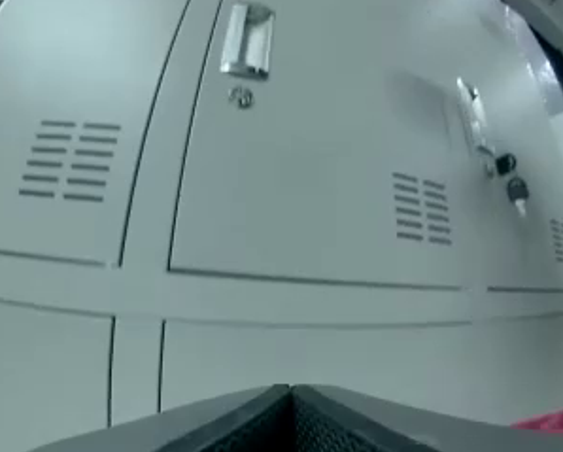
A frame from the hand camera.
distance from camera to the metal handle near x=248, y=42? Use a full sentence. From the lens, the metal handle near x=248, y=42 is about 22.8 cm away.
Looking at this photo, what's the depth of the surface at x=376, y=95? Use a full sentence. Along the camera's viewing axis, the surface at x=376, y=95 is 25.0 cm out.
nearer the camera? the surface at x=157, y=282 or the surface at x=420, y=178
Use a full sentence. Between the surface at x=157, y=282 and the surface at x=420, y=178, the one more in the foreground is the surface at x=157, y=282.
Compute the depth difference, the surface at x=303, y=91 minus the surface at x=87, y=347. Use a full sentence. Measured from the camera, the surface at x=303, y=91 sits behind the surface at x=87, y=347 by 8.7 cm.
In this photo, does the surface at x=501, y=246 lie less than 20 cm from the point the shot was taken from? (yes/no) No
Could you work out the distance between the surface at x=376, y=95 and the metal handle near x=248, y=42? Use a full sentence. The actual distance between the surface at x=376, y=95 and the metal handle near x=248, y=42 is close to 12.5 cm.
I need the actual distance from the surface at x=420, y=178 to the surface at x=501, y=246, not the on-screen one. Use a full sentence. The estimated distance from the surface at x=501, y=246 to the surface at x=420, y=178 is 11.8 cm.
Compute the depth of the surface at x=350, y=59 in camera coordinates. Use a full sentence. The z-distance from the camera to the surface at x=350, y=59 is 25.5 cm.
